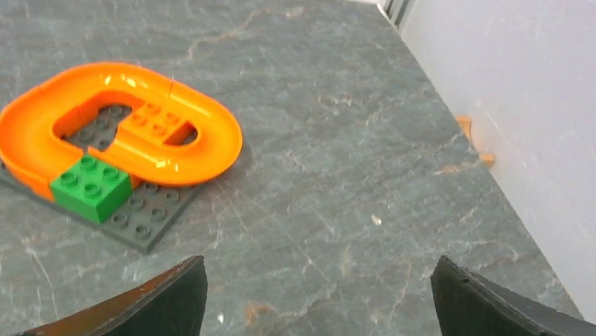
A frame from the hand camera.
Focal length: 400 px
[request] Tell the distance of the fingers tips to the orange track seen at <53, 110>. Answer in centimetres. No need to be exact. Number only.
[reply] 24
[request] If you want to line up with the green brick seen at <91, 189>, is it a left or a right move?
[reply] left
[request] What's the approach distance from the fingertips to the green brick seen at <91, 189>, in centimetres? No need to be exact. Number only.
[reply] 8
